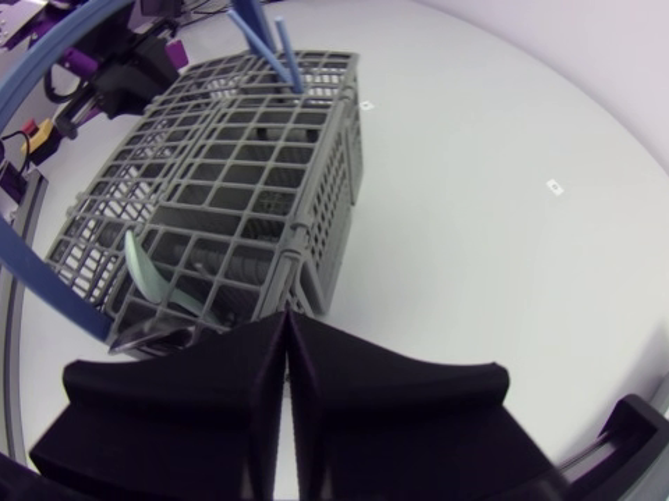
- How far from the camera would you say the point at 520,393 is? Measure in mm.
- Maybe 178 mm.
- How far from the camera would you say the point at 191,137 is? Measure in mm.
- Maybe 150 mm.
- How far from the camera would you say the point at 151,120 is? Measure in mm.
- Maybe 164 mm.
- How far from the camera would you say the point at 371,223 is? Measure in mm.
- Maybe 262 mm.
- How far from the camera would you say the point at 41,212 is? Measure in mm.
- Maybe 339 mm.
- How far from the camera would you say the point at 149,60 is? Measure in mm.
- Maybe 222 mm.
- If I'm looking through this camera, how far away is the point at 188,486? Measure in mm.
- Close to 29 mm.
